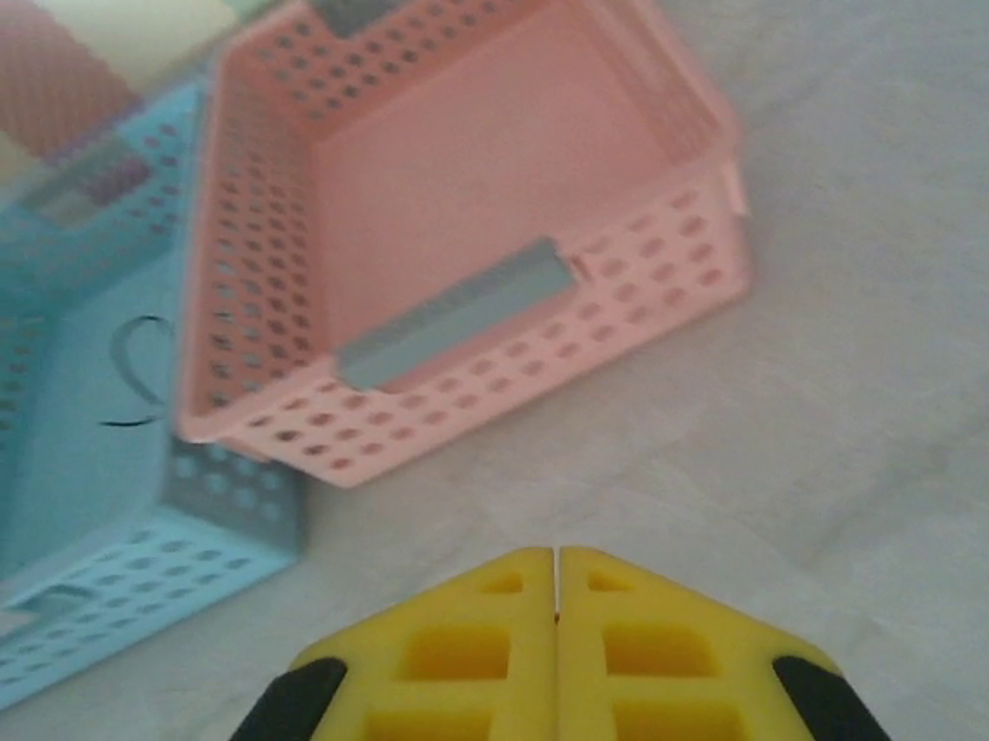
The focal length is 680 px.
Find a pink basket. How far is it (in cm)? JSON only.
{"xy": [471, 194], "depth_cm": 36.2}
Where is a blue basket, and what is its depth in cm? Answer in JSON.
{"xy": [132, 525], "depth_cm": 21.4}
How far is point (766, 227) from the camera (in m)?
0.278
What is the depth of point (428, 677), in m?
0.072
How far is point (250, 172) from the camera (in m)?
0.362
